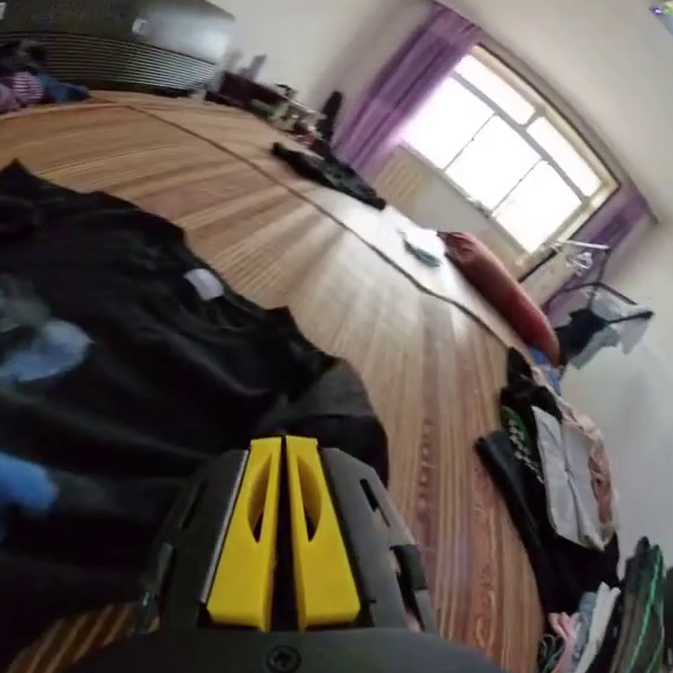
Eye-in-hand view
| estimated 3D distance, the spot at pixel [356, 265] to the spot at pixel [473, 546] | 23.3 inches. |
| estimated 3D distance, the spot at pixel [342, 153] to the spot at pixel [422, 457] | 171.1 inches. |
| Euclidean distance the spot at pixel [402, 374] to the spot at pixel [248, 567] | 19.1 inches. |
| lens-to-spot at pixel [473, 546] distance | 13.6 inches. |
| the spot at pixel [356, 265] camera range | 29.3 inches. |
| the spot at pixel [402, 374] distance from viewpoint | 20.6 inches. |
